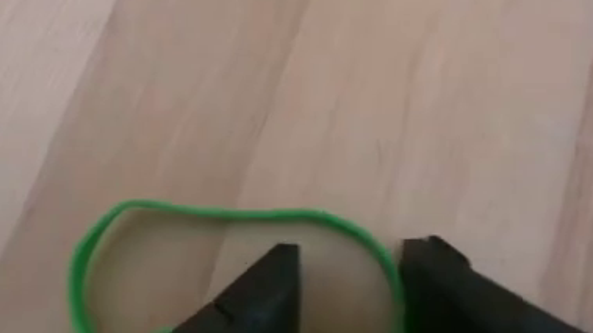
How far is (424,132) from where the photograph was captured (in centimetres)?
8.6

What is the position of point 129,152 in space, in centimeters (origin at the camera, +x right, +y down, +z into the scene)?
(-2.8, -0.2, 8.6)

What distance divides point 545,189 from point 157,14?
0.246 feet

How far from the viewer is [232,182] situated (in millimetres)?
85

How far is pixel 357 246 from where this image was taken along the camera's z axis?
0.275ft

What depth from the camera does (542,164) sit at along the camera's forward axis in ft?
0.291

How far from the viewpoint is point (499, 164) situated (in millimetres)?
88

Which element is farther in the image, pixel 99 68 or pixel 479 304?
pixel 99 68

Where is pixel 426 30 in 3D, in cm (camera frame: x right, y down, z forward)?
(2.3, -2.4, 8.9)

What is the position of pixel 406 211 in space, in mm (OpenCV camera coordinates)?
(18, 8, 84)

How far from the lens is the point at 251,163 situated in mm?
85

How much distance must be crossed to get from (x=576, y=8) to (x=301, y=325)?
76 millimetres

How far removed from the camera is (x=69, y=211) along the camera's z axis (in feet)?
0.279

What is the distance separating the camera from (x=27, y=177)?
0.086 metres

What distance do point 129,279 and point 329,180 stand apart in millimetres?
37

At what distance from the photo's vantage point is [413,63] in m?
0.088

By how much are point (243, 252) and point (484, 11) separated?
60 millimetres

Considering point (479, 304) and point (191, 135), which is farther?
point (191, 135)

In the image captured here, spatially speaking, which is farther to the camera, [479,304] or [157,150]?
[157,150]
